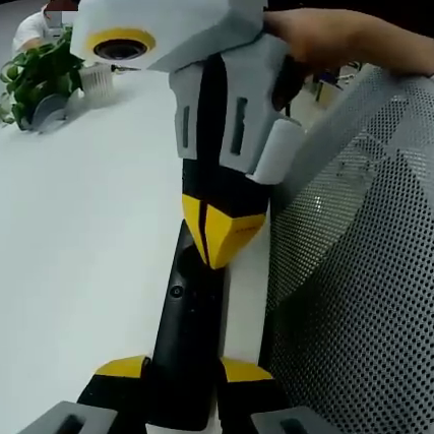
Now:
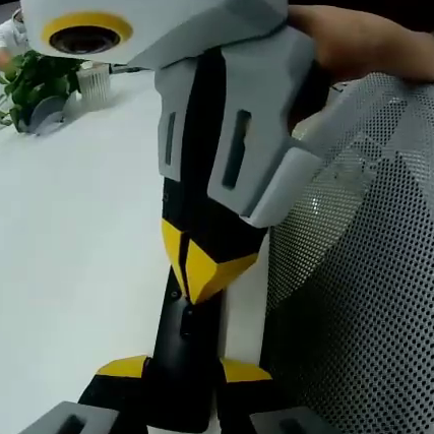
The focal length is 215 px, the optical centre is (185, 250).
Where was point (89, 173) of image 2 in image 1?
[92, 171]
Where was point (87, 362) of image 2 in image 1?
[88, 359]
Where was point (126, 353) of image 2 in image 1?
[125, 353]
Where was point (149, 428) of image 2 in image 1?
[148, 427]
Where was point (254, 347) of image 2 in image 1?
[253, 347]
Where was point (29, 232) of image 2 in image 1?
[32, 230]
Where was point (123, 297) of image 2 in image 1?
[124, 296]
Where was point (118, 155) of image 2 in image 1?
[120, 153]
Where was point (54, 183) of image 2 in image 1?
[56, 181]
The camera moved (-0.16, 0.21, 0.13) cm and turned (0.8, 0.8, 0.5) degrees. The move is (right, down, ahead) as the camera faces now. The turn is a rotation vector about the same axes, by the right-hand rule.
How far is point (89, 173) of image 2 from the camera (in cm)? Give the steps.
Same point in image 1: (92, 171)
Lens distortion: too large to triangulate
Estimated depth ~ 24.0 cm
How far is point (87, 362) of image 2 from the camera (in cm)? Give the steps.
Same point in image 1: (88, 359)
Lens distortion: too large to triangulate
Estimated depth ~ 11.7 cm
